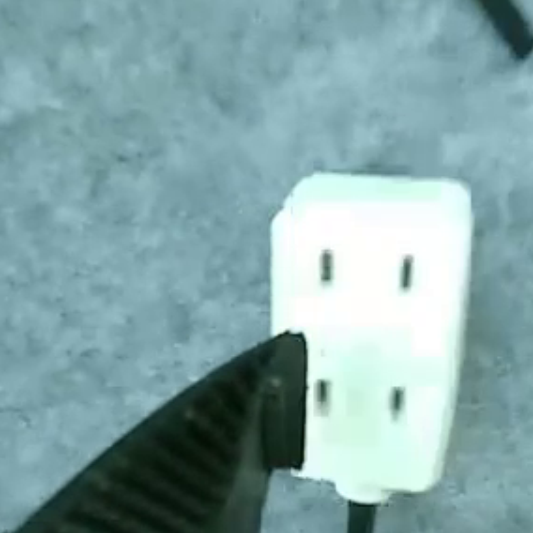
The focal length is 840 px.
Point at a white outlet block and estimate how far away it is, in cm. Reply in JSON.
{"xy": [372, 319], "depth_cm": 12.8}
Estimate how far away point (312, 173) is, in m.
0.143
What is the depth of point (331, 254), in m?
0.125
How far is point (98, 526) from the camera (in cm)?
8.5
